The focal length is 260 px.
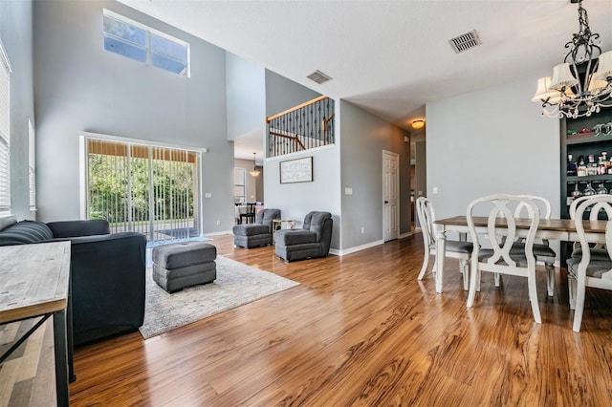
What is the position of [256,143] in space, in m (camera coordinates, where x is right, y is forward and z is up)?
(-1.63, 8.43, 1.97)

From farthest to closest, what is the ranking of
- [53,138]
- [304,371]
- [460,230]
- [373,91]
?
[53,138]
[373,91]
[460,230]
[304,371]

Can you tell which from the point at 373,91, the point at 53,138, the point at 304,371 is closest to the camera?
the point at 304,371

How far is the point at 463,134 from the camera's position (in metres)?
4.40

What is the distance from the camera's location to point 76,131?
5.34m

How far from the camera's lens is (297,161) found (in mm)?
5410

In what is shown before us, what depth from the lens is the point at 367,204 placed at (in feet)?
17.5

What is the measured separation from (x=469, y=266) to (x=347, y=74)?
117 inches

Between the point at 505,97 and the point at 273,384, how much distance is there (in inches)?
195

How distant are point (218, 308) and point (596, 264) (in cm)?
321

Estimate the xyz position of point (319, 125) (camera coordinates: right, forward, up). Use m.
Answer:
(0.31, 5.70, 1.74)

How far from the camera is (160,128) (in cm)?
650

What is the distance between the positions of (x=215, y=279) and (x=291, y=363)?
1864 mm

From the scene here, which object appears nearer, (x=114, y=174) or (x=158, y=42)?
(x=114, y=174)

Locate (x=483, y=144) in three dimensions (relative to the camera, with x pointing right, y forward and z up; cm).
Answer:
(292, 420, 97)

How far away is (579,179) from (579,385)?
3.33m

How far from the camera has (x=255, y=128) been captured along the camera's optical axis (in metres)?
6.73

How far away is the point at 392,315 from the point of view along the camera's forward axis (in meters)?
2.23

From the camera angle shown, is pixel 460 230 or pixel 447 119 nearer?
pixel 460 230

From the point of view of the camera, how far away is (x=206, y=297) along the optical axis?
2650 millimetres

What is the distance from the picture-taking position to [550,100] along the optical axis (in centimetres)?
267

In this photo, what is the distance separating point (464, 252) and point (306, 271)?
1961mm

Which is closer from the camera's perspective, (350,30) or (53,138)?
(350,30)
